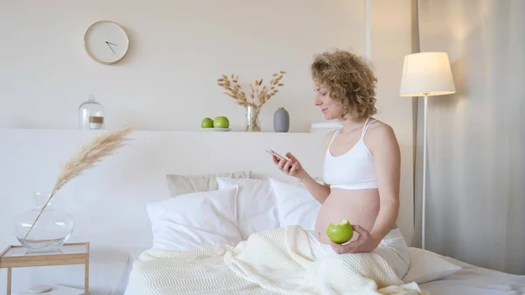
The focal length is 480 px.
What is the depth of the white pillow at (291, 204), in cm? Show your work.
Opposite edges: (282, 180), (282, 227)
True span: about 23.9 cm
Span in the image = 227 - 180 = 47 px
Distance from the camera = focal length * true span / span in the image = 480 * 23.9 / 47 = 244.1 cm
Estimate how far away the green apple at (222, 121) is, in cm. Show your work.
Opposite edges: (213, 122), (229, 122)
True span: about 9.4 cm
Span in the image = 229 - 213 = 16 px
Distance from the camera = focal length * true span / span in the image = 480 * 9.4 / 16 = 282.0 cm
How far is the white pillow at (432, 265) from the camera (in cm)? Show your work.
Opposite edges: (409, 258), (461, 268)
True span: about 19.9 cm
Span in the image = sqrt((461 - 409)^2 + (268 - 258)^2) = 53 px
Distance from the camera = focal length * true span / span in the image = 480 * 19.9 / 53 = 180.2 cm
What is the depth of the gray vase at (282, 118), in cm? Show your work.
Opposite edges: (281, 107), (281, 132)
True span: about 15.3 cm
Span in the image = 132 - 107 = 25 px
Distance from the camera = focal length * true span / span in the image = 480 * 15.3 / 25 = 293.8 cm
